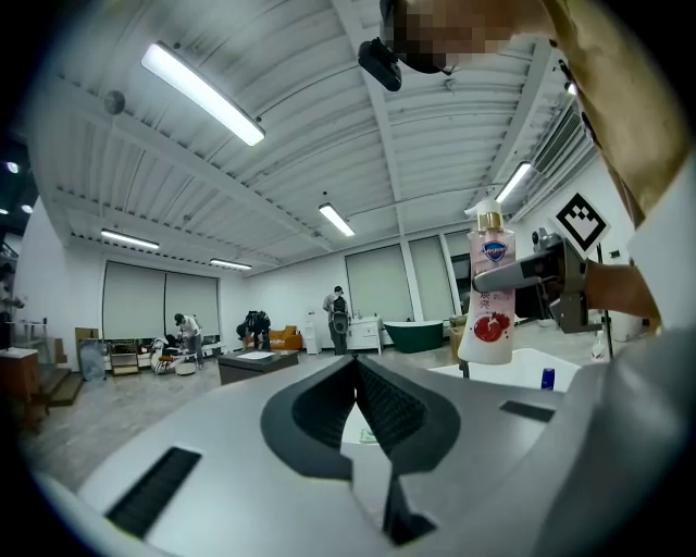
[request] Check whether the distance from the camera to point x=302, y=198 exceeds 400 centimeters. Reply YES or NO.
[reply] NO
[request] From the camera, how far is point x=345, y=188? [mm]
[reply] 2281 millimeters
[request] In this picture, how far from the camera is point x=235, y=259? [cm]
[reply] 405.4 centimeters
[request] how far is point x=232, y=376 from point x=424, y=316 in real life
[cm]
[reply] 375.3 centimeters
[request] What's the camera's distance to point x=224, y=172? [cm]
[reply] 148.4 centimeters
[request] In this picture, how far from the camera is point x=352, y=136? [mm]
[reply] 1437 millimeters
